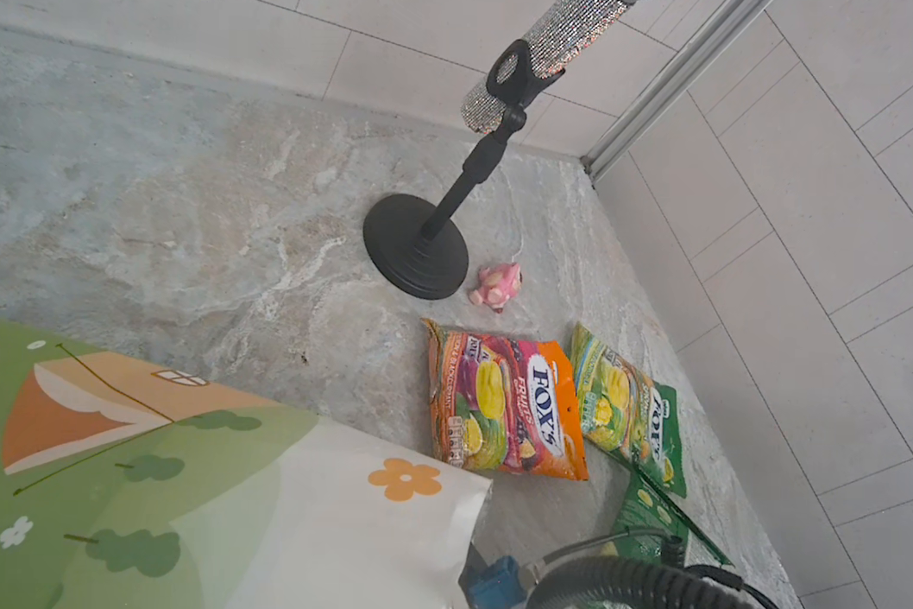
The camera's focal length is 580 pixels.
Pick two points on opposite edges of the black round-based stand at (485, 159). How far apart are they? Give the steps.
True span ≈ 22.8 cm
Edge pixels: (389, 280), (554, 74)
Span in the image = sqrt((554 - 389)^2 + (280 - 74)^2) = 264 px
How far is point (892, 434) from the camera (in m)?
0.666
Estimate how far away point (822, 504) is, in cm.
72.5
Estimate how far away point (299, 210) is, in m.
0.532
